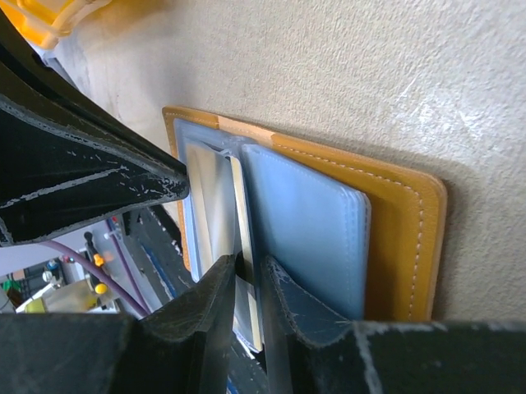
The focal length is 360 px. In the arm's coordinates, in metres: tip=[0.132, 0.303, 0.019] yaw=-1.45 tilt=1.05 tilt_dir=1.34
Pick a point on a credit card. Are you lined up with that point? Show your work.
Credit card: pixel (241, 217)
Where the gripper would land if it went straight down: (246, 265)
Offset right in the picture ≈ -0.003 m
Offset up in the picture ≈ 0.022 m
Picture right, in the arm's axes = (cos(yaw), sin(yaw)) = (cos(-1.45), sin(-1.45)) = (0.121, -0.993)
Picture up, in the arm's axes = (-sin(yaw), cos(yaw)) = (0.993, 0.121)
Move = offset right × picture right + offset up × picture up = -0.003 × (0.121, -0.993) + 0.022 × (0.993, 0.121) = (0.021, 0.006) m
Target = tip + move = (0.132, 0.303) + (0.021, 0.006) = (0.153, 0.309) m
Distance to move = √(0.021² + 0.006²) = 0.022 m
Lined up (within 0.02 m)? 0.022 ≥ 0.02, so no
